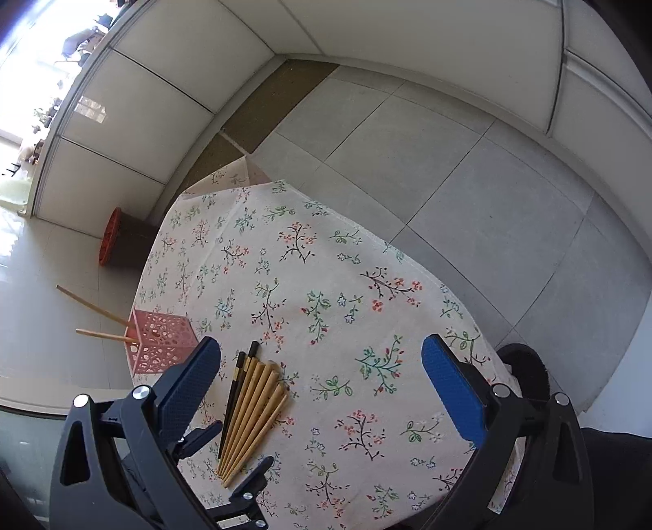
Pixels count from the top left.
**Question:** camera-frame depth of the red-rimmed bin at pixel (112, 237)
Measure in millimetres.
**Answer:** 707 millimetres

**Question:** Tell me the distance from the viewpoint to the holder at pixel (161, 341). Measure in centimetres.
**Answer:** 28.5 centimetres

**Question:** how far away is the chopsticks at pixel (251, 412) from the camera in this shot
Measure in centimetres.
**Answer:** 26.1 centimetres

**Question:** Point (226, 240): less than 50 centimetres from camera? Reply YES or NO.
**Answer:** YES

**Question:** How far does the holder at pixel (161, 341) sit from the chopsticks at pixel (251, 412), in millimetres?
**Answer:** 156 millimetres

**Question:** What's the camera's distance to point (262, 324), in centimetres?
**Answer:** 28.4 centimetres

